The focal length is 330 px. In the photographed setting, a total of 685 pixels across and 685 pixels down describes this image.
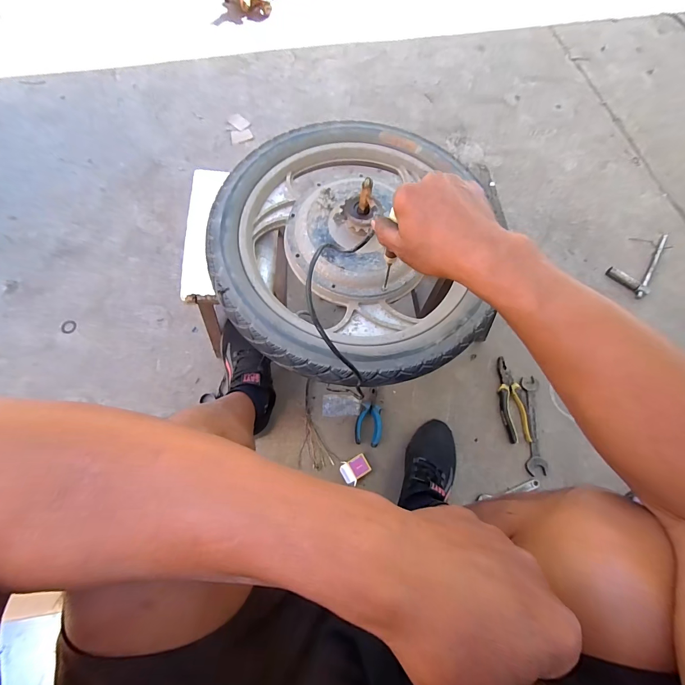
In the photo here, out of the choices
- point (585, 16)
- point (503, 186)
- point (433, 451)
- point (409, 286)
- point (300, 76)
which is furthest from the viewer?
point (585, 16)

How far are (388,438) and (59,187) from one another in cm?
112.5

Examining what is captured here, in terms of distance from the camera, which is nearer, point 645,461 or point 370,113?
point 645,461

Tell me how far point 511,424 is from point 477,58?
45.90 inches

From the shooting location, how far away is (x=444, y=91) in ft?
3.408

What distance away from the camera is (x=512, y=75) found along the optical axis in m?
1.054

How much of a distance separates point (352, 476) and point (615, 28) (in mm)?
1703

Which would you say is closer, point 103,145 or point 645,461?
point 645,461

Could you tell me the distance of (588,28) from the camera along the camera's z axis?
44.46 inches

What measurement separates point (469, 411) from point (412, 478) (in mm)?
235

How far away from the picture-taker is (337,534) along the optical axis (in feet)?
0.482

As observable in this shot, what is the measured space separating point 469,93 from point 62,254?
1282 millimetres

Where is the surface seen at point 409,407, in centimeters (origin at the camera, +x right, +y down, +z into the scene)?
(15.6, 15.0, 75.5)

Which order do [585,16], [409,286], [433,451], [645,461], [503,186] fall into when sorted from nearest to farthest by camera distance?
[645,461]
[409,286]
[433,451]
[503,186]
[585,16]

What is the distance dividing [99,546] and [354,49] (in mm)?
1408

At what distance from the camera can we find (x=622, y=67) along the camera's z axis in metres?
1.065

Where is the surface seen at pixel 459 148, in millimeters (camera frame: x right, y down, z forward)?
(351, -581, 977)

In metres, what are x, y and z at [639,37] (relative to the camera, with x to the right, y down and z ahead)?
(1.007, -1.032, 1.104)

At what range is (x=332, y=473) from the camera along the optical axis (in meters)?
0.691

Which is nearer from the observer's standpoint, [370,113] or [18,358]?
[18,358]

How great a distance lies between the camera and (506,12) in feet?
3.927

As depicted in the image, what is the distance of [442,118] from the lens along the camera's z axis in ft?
3.325

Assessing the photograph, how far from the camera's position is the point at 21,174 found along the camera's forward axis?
946 mm
